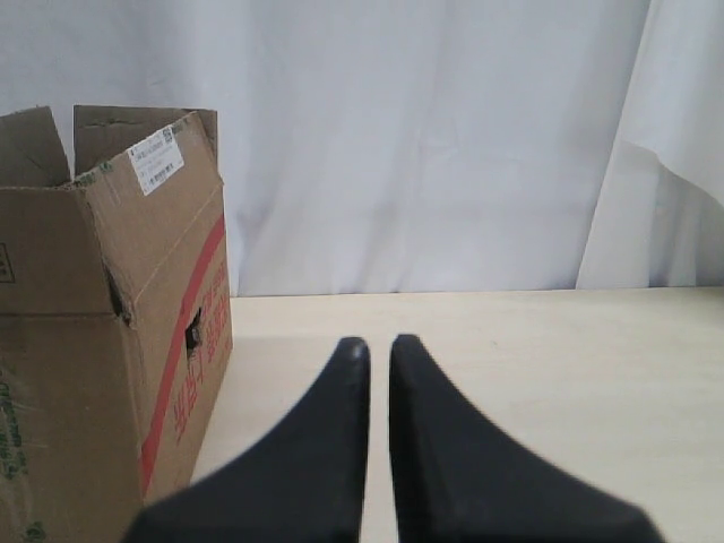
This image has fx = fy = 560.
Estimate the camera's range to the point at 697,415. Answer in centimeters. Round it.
47

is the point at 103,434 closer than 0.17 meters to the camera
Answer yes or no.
no

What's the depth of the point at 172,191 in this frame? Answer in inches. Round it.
14

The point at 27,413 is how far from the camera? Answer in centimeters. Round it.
27

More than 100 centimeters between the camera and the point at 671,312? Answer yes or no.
no

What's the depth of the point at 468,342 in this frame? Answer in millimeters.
587

